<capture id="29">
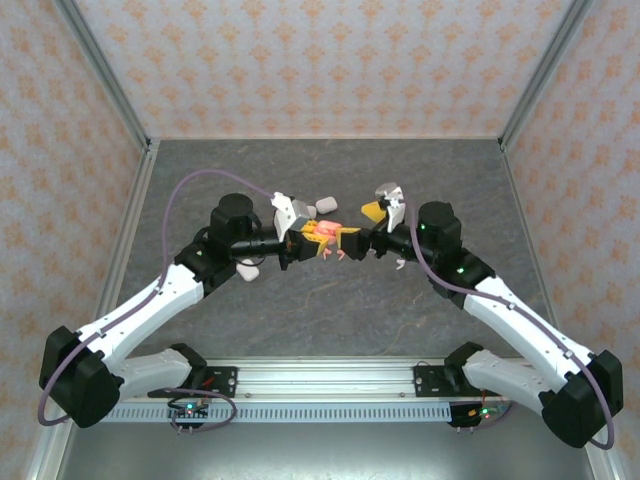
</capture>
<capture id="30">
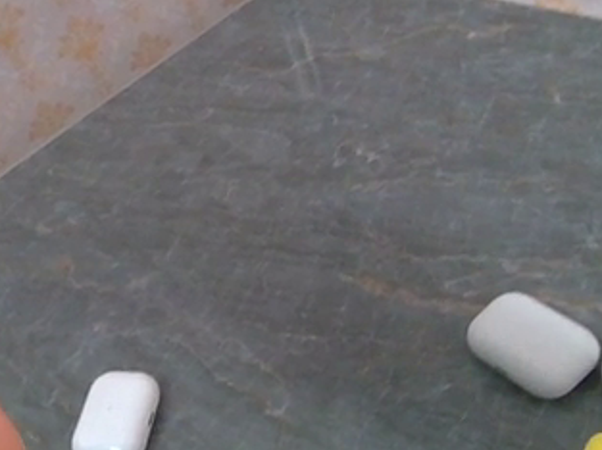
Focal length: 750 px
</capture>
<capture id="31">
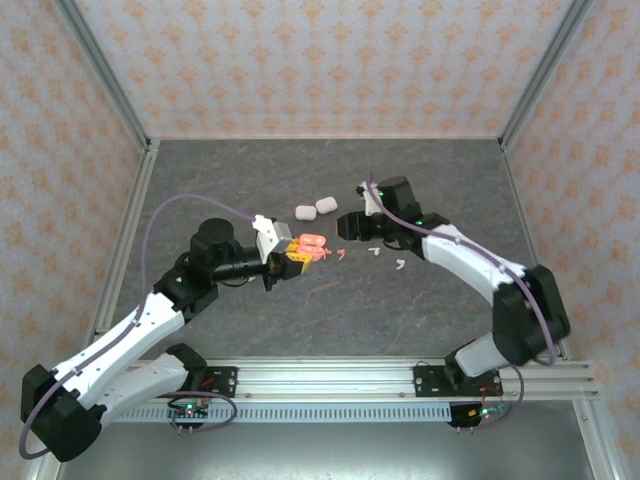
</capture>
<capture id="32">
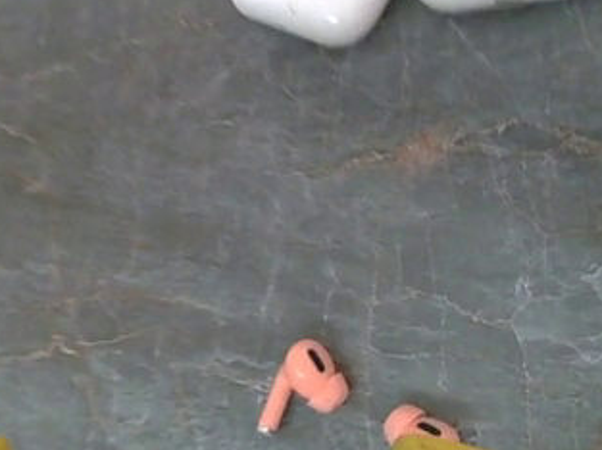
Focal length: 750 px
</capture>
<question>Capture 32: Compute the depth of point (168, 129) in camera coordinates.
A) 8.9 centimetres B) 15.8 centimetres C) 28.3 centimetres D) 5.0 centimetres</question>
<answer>C</answer>
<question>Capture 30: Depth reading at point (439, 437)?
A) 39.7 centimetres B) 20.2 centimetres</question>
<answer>A</answer>
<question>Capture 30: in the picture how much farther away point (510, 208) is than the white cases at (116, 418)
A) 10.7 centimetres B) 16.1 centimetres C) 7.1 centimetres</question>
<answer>C</answer>
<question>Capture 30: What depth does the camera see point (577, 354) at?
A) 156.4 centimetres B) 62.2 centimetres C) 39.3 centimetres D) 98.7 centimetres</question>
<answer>C</answer>
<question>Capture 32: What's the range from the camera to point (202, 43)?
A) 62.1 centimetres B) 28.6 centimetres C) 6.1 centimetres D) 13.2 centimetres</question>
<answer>B</answer>
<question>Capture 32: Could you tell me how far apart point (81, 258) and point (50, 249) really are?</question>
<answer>1.7 centimetres</answer>
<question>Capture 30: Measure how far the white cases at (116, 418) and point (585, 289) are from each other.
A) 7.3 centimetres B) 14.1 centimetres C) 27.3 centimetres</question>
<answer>C</answer>
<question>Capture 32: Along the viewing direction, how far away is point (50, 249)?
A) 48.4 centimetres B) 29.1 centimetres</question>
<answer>B</answer>
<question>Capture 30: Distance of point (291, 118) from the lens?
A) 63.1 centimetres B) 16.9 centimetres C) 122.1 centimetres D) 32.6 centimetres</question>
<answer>A</answer>
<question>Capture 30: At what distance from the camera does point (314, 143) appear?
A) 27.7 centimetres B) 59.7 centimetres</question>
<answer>B</answer>
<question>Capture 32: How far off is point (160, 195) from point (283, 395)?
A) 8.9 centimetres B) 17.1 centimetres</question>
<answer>A</answer>
